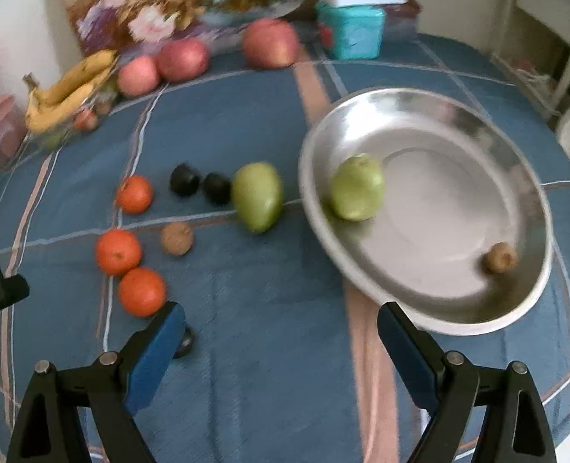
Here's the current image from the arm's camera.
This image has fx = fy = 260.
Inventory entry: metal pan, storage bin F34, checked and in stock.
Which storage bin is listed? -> Bin F34
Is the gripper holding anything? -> No, the gripper doesn't appear to be holding anything.
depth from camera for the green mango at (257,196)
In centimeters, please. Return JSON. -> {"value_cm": 17.1}
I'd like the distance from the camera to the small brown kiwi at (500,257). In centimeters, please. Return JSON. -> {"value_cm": 14.3}
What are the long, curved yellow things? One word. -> Bananas
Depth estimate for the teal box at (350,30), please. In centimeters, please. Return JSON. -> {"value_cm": 25.2}
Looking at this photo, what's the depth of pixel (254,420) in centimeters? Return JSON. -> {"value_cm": 13.2}
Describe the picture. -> Assorted fruit and a round metal pan sit on a blue striped tablecloth, with dark gripper fingers with blue tips at the bottom edge.
